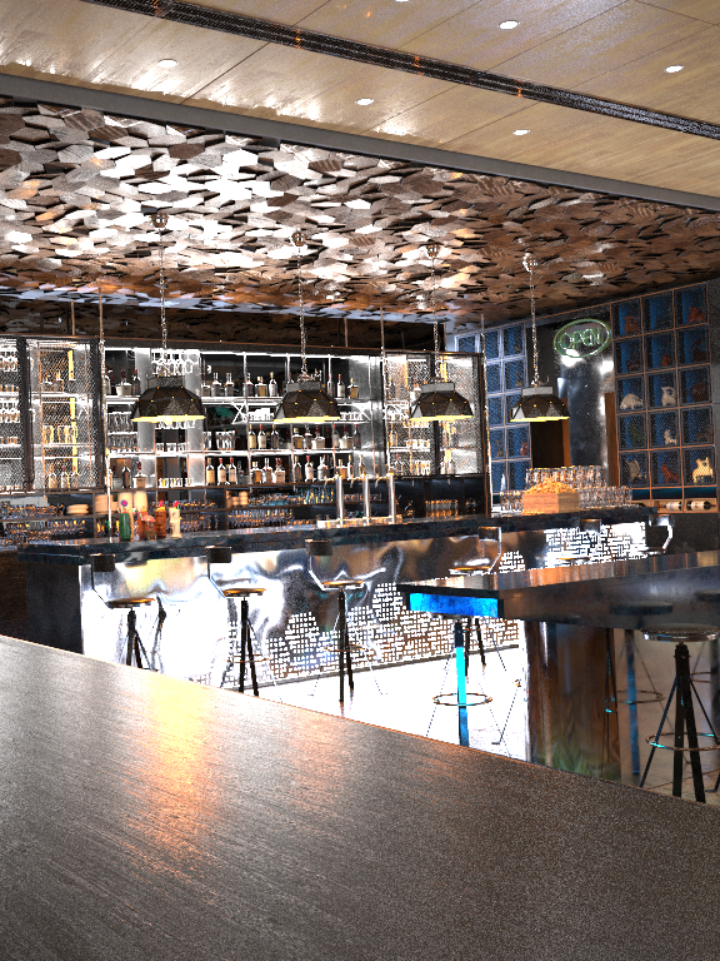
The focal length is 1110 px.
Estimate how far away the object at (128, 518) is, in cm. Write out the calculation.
Endpoints: (125, 499), (123, 541)
True size ≈ 31.8 cm
Size in pixels = sqrt((125 - 123)^2 + (541 - 499)^2) = 42 px
Distance from the camera = focal length * true size / size in pixels = 1110 * 31.8 / 42 = 840.4 cm
